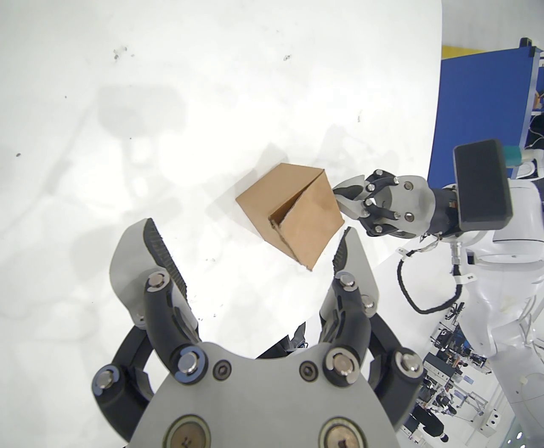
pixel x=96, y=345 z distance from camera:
0.220 m.
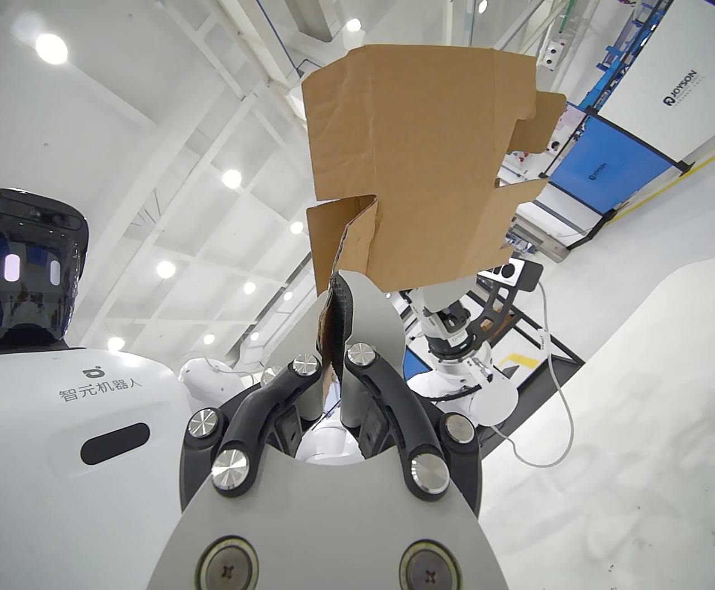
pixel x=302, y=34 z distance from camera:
2.884 m.
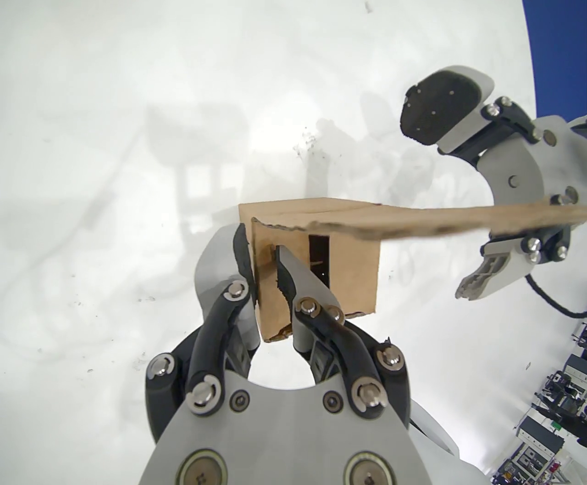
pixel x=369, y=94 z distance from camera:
0.204 m.
